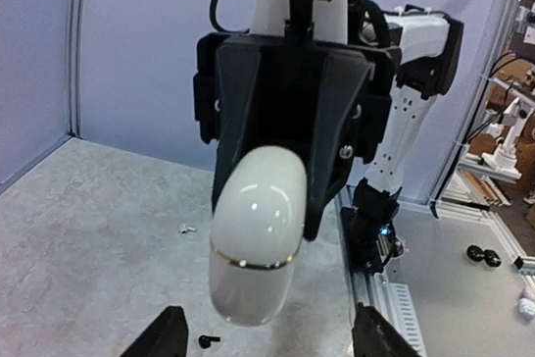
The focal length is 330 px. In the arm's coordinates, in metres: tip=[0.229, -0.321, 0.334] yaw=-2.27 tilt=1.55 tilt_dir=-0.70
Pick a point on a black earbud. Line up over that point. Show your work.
Black earbud: at (209, 340)
Going straight down, the gripper lands at: (269, 325)
Error right in the image ≈ -0.012 m
Error up in the image ≈ 0.187 m, after correcting for the viewing angle (in raw pixels, the point is below the landing spot)
Image right, in the arm's axes = (cos(yaw), sin(yaw)) = (cos(-2.27), sin(-2.27)) = (-0.644, -0.765)
Image up, in the arm's axes = (-sin(yaw), cos(yaw)) = (0.765, -0.644)
Move = error right * image right + error up * image up = -0.012 * (-0.644, -0.765) + 0.187 * (0.765, -0.644) = (0.151, -0.111) m
Target = tip + move = (0.229, -0.321) + (0.151, -0.111) = (0.380, -0.432) m
Distance to move = sqrt(0.151^2 + (-0.111)^2) = 0.187 m
Already lined up (within 0.02 m)? 0.187 >= 0.02, so no
